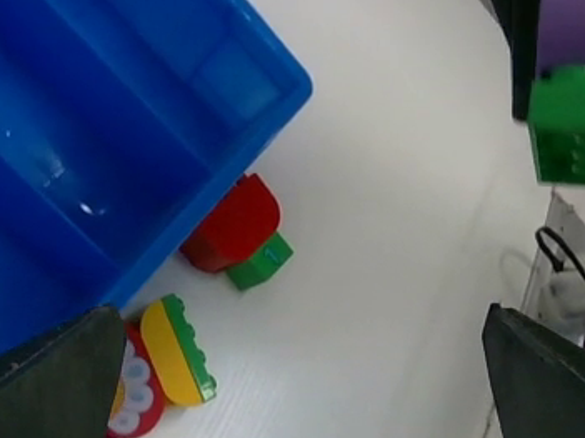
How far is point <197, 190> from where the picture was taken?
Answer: 34.5 centimeters
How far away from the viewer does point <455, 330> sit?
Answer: 55.1 centimeters
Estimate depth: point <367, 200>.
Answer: 53.5 centimeters
